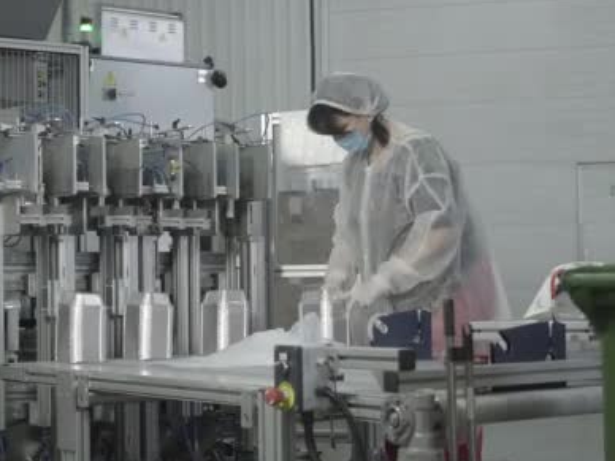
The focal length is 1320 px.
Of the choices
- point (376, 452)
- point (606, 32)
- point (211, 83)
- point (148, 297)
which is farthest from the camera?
point (606, 32)

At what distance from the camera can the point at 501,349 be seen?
3.32 meters

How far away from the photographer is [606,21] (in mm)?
7491

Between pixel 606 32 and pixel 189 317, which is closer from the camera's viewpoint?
pixel 189 317

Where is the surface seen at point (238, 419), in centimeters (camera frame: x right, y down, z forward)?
(-26, 72, 504)

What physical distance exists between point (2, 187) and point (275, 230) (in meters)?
1.17

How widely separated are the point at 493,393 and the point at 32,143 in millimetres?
2211

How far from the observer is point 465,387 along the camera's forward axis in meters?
2.88

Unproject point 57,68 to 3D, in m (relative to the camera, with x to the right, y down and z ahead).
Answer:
(-1.04, -0.67, 5.49)

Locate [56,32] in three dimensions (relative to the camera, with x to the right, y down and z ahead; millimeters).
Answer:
(-1474, -1162, 7754)

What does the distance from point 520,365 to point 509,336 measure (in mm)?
128

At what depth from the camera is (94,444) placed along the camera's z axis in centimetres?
478

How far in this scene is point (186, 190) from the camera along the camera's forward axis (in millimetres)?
5059

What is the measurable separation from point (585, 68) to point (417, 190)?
10.5ft

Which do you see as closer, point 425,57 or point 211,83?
point 211,83

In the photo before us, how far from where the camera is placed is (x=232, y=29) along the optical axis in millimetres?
7809

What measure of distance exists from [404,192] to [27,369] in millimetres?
1442

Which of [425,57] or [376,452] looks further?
[425,57]

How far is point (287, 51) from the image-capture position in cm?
777

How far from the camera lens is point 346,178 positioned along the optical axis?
491 cm

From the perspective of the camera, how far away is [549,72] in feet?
24.7

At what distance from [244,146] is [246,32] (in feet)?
8.87

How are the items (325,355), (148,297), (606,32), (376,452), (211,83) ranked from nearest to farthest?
(325,355)
(376,452)
(148,297)
(211,83)
(606,32)
